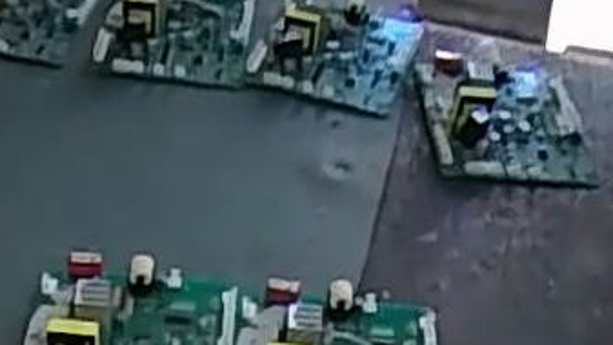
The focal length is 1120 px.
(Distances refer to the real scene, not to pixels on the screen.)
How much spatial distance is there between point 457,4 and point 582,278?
1389mm

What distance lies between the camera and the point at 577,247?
2.668ft

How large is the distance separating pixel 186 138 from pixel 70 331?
0.283 m

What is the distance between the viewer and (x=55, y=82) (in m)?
0.892

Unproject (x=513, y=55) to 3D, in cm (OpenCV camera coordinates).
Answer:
(18.6, -10.5, 101.3)

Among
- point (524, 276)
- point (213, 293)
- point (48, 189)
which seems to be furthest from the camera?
point (48, 189)

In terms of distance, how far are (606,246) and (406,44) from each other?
27.2cm

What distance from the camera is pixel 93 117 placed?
2.946 ft

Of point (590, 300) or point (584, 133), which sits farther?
point (584, 133)

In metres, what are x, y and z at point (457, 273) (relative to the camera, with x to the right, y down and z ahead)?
(0.104, 0.069, 0.766)

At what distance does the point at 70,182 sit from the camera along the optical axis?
2.798 feet

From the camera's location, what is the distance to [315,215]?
785 millimetres

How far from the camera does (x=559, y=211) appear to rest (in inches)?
33.31

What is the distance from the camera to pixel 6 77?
892 millimetres

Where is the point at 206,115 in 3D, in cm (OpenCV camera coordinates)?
(-7.9, -4.5, 88.5)

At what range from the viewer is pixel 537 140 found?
2.968 ft

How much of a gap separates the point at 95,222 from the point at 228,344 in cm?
24.9

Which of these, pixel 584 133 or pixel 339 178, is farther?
pixel 584 133

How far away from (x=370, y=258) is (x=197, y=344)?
0.468ft

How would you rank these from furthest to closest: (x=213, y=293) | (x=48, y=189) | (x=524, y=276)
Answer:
(x=48, y=189) > (x=524, y=276) > (x=213, y=293)

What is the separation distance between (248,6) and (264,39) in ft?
0.138

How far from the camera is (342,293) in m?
0.697

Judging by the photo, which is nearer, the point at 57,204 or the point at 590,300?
the point at 590,300
